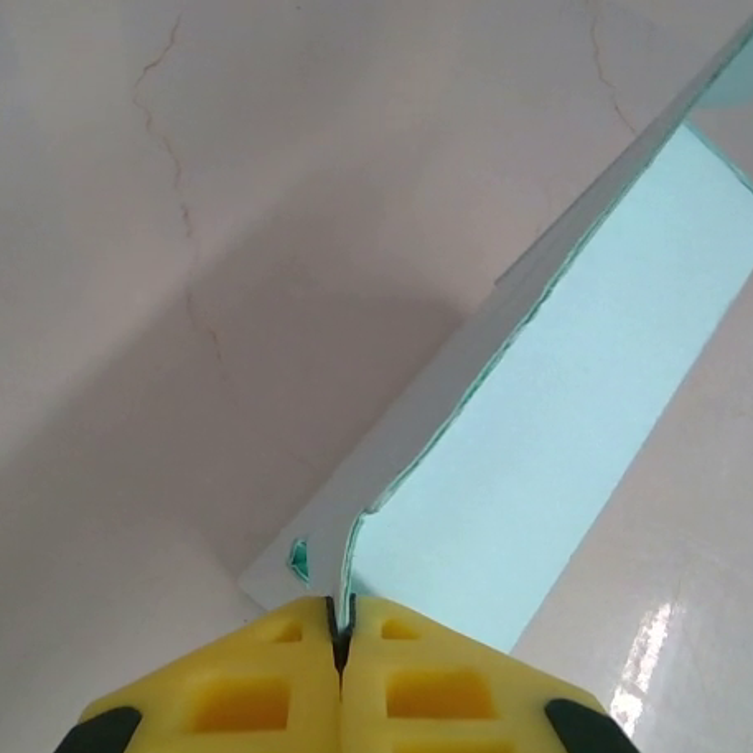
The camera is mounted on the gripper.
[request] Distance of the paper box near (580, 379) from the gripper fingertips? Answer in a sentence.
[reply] From the end effector fingertips to the paper box near (580, 379) it is 7.4 cm.
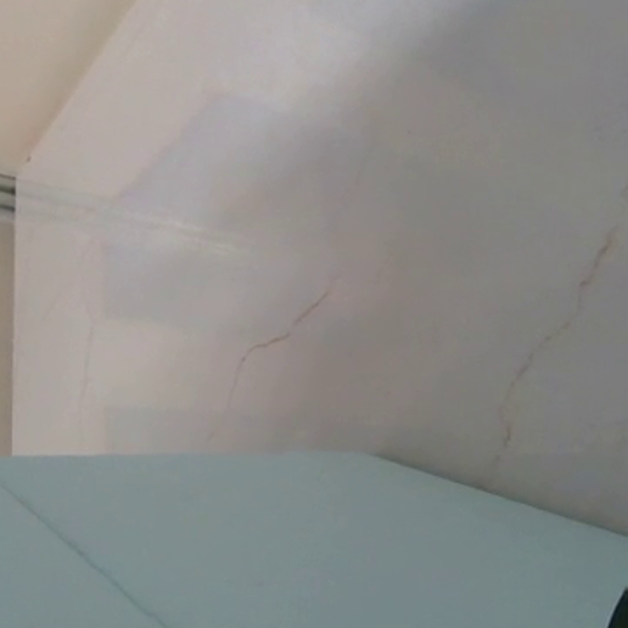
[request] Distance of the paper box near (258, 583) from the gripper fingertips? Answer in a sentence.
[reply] From the end effector fingertips to the paper box near (258, 583) it is 2.5 cm.
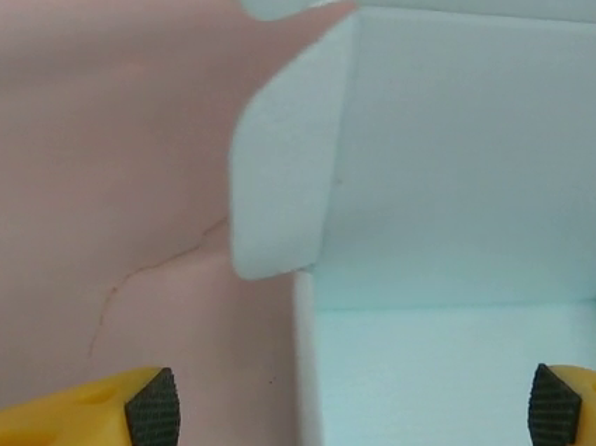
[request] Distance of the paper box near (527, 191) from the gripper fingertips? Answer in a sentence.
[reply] From the end effector fingertips to the paper box near (527, 191) it is 12.0 cm.
